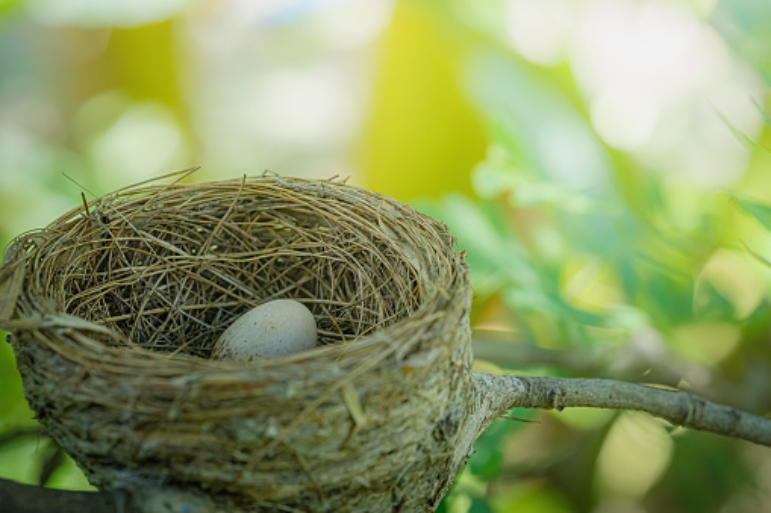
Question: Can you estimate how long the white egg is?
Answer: 18 millimeters

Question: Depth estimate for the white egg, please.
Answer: 183 millimeters

